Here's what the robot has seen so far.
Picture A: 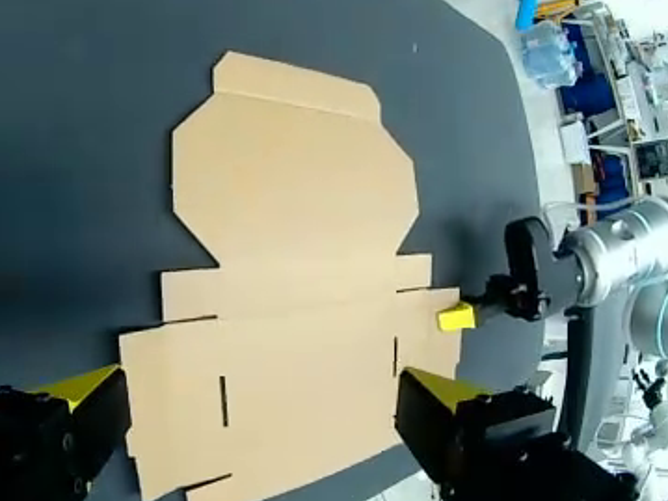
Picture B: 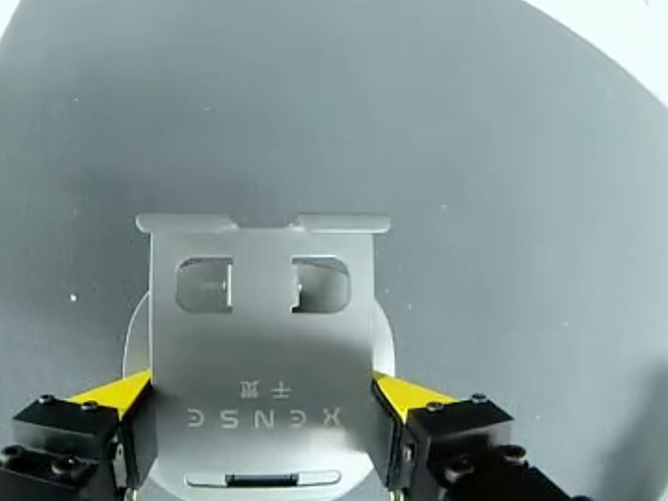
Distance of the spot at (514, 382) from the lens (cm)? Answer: about 20.7 centimetres
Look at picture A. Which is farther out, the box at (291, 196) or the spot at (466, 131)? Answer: the spot at (466, 131)
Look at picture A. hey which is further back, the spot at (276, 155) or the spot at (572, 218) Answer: the spot at (572, 218)
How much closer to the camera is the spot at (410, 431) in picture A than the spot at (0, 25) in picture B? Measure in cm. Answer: 4.0 centimetres
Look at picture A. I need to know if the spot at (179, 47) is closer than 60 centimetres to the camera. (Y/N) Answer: Y
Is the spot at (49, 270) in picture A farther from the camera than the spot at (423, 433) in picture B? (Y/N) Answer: Y
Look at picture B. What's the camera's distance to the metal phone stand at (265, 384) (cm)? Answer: about 9.8 centimetres
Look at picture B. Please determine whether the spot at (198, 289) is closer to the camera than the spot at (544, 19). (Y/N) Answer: Y
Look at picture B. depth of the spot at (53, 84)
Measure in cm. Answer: about 15.0 centimetres
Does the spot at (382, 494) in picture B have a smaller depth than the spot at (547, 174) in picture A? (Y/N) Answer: Y
